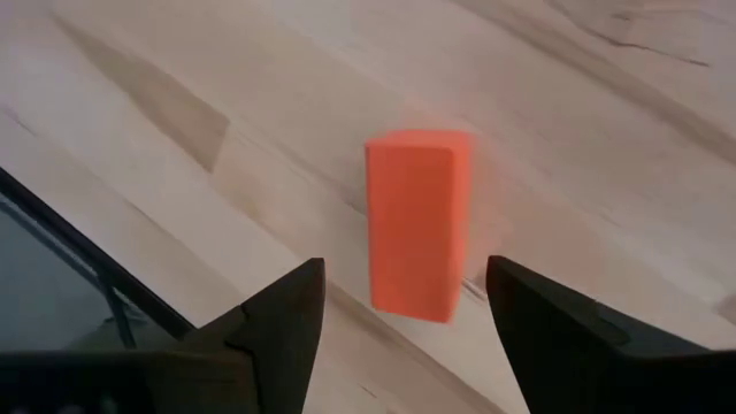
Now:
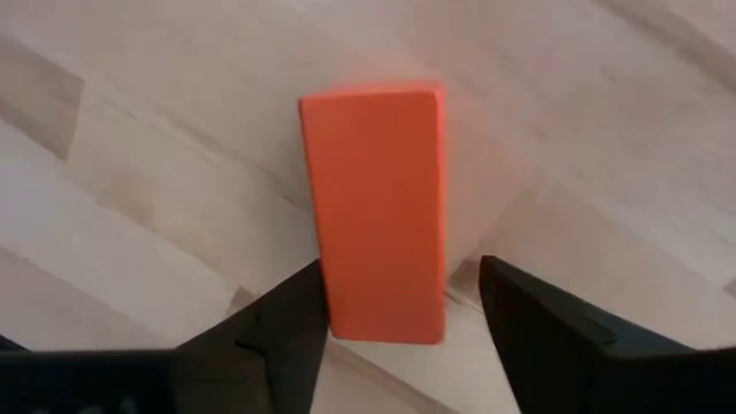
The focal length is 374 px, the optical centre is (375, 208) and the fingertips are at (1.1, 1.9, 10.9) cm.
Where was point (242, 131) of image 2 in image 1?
[327, 159]
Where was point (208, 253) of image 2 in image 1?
[294, 243]
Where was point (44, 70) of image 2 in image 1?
[206, 113]
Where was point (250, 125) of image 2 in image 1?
[333, 154]
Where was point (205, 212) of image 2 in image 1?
[297, 213]
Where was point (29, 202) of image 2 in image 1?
[183, 201]
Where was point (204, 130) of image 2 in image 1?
[303, 157]
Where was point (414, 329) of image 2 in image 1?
[430, 310]
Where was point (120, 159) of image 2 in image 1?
[246, 174]
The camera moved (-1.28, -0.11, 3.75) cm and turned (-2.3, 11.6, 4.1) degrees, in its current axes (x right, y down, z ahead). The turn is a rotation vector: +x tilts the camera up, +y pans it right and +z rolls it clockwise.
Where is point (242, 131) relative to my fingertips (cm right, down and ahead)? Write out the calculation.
Match in image 1: (327, 159)
Lens distortion: small
With the camera's turn undone = (327, 159) rotated by (2.3, -11.6, -4.1) degrees = (242, 147)
Disparity in y = 147 − 131 = 16 px
Pixels from centre = 147 − 208 = -61 px
Depth = (focal length × move down − pixels from centre × move ahead) / disparity = (374 × (-0.11) − (-61) × 3.75) / 16 = (-41.14 − (-228.75)) / 16 = 187.61 / 16 = 11.7 cm
Right of the camera = (x − centre x) × depth / focal length = (242 − 375) × 11.7 / 374 = -4.2 cm
Down from the camera = (y − centre y) × depth / focal length = (131 − 208) × 11.7 / 374 = -2.4 cm
From the fingertips = (right, down, depth) − fingertips = (-4.2, -2.4, 11.7) − (1.1, 1.9, 10.9) = (-5.3, -4.3, 0.8) cm
Between the fingers? no
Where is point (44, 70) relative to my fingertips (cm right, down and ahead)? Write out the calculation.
Match in image 1: (206, 113)
Lens distortion: small
With the camera's turn undone = (206, 113) rotated by (2.3, -11.6, -4.1) degrees = (93, 101)
Disparity in x = 93 − 44 = 49 px
Pixels from centre = 93 − 375 = -282 px
Depth = (focal length × move right − pixels from centre × move ahead) / disparity = (374 × (-1.28) − (-282) × 3.75) / 49 = (-478.72 − (-1057.5)) / 49 = 578.78 / 49 = 11.8 cm
Right of the camera ≈ -10.6 cm
Down from the camera ≈ -4.4 cm
From the fingertips = (right, down, depth) − fingertips = (-10.6, -4.4, 11.8) − (1.1, 1.9, 10.9) = (-11.7, -6.3, 0.9) cm
Between the fingers? no
